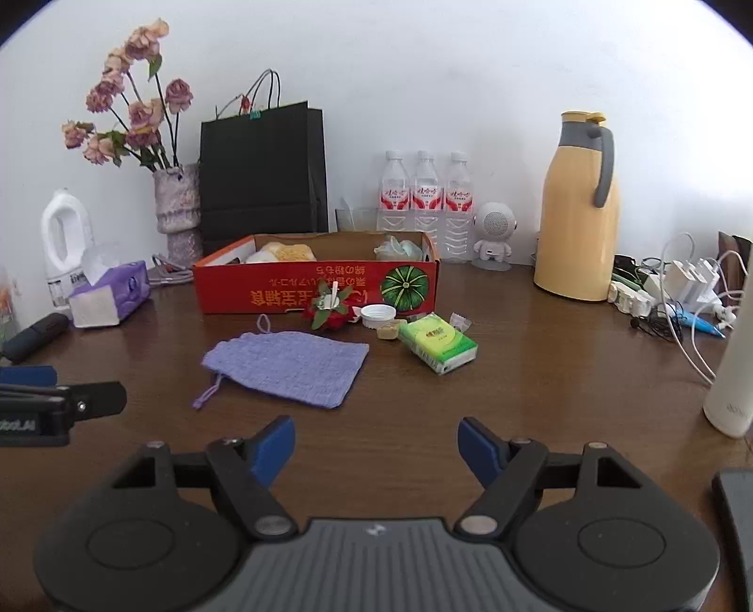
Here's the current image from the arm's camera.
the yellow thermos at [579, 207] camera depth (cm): 44.3
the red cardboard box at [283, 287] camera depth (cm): 42.7
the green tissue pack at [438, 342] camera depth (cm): 32.2
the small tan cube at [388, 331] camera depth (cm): 37.2
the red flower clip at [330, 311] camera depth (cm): 38.4
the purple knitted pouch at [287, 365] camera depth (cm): 31.8
